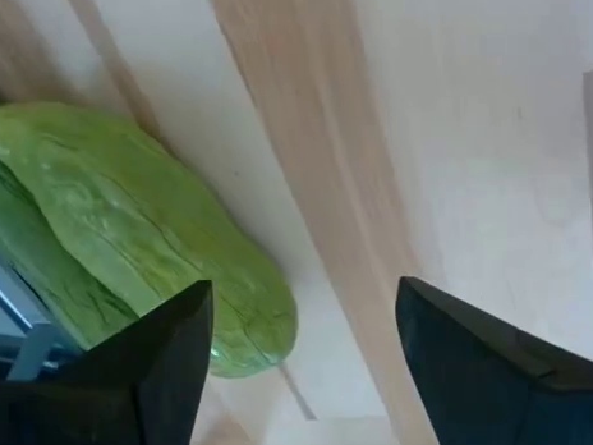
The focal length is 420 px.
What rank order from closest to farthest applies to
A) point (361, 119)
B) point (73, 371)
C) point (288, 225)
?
point (73, 371) → point (361, 119) → point (288, 225)

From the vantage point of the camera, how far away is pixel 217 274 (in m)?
0.133

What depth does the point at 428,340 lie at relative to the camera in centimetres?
8.8

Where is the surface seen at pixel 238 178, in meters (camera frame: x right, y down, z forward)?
(-0.021, -0.016, 0.148)

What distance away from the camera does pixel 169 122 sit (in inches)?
5.54

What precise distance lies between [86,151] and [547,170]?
13.8cm

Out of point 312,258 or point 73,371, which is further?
point 312,258

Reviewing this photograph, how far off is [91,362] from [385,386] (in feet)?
0.530

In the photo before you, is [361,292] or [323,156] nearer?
[323,156]

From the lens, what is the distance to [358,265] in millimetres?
159

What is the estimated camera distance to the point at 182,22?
0.401ft

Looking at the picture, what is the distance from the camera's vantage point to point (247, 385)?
0.706 ft

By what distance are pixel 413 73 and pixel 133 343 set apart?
10.1 centimetres

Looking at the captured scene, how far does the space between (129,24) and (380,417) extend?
202 mm

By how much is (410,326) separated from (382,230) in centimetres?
5.6

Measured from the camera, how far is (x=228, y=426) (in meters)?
0.243

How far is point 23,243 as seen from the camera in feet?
0.454

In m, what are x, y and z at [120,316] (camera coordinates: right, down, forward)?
(-0.065, 0.035, 0.147)

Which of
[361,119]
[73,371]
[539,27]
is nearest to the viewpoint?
[73,371]

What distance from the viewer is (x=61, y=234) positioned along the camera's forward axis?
0.416 ft

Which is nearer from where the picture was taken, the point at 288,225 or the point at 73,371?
the point at 73,371

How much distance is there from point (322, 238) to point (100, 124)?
86 mm

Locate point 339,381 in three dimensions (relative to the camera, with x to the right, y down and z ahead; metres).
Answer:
(0.020, 0.076, 0.199)
